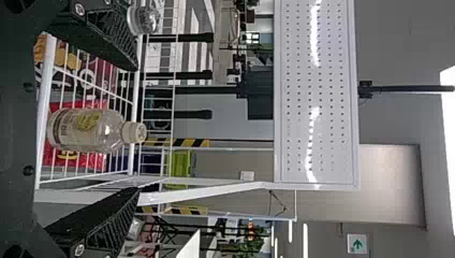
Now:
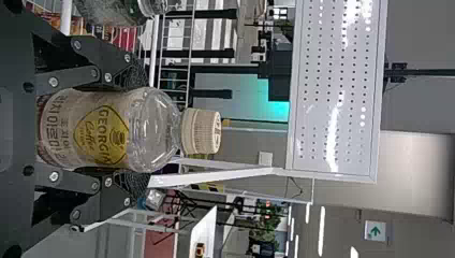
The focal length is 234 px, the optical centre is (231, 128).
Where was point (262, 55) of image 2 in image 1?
[237, 77]
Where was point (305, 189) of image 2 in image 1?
[288, 206]
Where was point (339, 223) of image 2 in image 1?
[322, 238]
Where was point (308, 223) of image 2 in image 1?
[291, 242]
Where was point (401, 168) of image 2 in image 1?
[376, 179]
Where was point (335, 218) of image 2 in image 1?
[318, 235]
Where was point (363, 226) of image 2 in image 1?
[345, 240]
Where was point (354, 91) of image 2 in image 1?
[333, 104]
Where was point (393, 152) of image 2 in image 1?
[367, 164]
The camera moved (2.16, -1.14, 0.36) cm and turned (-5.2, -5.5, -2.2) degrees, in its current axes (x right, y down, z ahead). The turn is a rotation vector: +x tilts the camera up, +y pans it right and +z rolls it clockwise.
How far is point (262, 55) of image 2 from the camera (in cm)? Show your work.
In image 1: (237, 77)
Lens distortion: small
Without the rotation = (237, 77) rotated by (5.2, 5.5, 2.2) degrees = (262, 54)
Shift in y = 54 - 55 = -1 px, too small to triangulate
Estimated depth ≈ 844.7 cm
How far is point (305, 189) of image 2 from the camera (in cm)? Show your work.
In image 1: (288, 206)
Lens distortion: small
Without the rotation = (288, 206) rotated by (5.2, 5.5, 2.2) degrees = (308, 187)
Shift in x = 308 - 305 = 3 px, too small to triangulate
Estimated depth ≈ 200.4 cm
